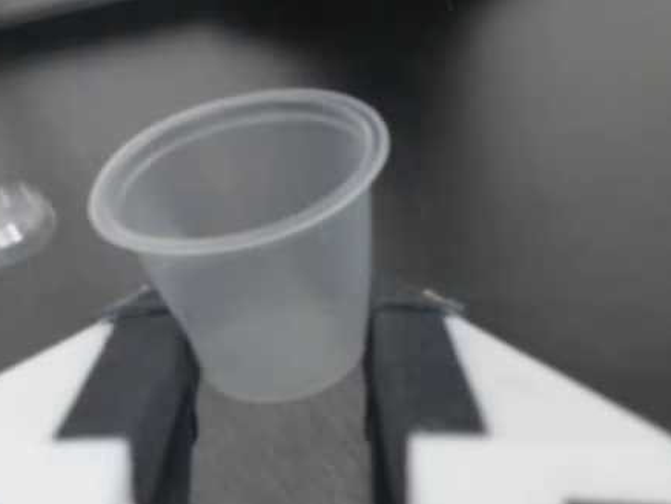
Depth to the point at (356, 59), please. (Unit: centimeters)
51.8 centimeters, roughly.
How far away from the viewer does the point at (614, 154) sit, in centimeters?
That's 39.9 centimeters.
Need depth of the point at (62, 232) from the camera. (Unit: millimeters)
Roughly 431 millimeters.
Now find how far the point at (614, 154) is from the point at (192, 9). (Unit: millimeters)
Roughly 329 millimeters.
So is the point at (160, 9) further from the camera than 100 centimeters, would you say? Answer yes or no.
no
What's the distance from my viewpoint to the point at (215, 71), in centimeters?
54.1 centimeters or so.
